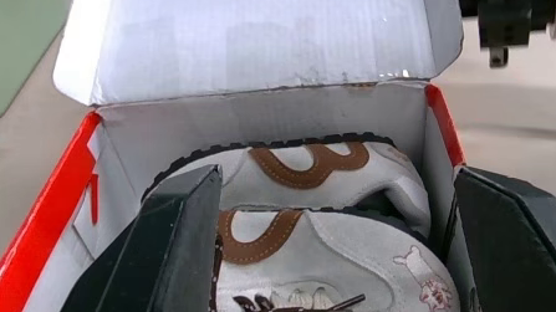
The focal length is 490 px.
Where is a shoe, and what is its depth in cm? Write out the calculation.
Location: (368, 175)
Opposite edges: (187, 160), (425, 191)
Size in pixels = sqrt((425 - 187)^2 + (191 - 160)^2) = 240 px
Real size: about 12.4 cm
Distance = focal length * real size / size in pixels = 490 * 12.4 / 240 = 25.3 cm
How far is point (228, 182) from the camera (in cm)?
24.7
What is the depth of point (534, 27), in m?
0.262
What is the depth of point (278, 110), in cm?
26.7
